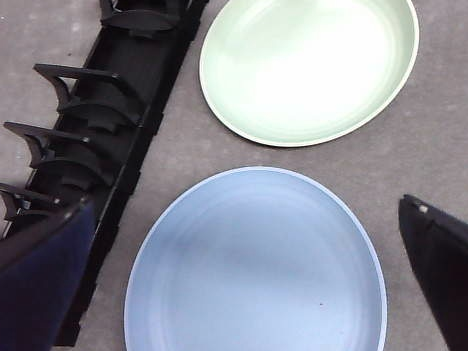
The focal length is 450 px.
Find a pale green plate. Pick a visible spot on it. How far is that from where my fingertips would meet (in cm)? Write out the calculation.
Where the fingertips would meet: at (247, 212), depth ≈ 13.3 cm
Pale green plate: at (303, 60), depth ≈ 42.8 cm
Forward = object depth − fingertip depth = 42.8 − 13.3 = 29.5 cm
Right of the fingertips ≈ 5.3 cm
Down from the fingertips ≈ -8.4 cm
Total distance = √(forward² + right² + down²) = √(29.5² + 5.3² + (-8.4)²) = 31.1 cm
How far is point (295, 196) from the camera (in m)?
0.364
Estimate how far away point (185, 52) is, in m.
0.482
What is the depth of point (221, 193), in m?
0.385
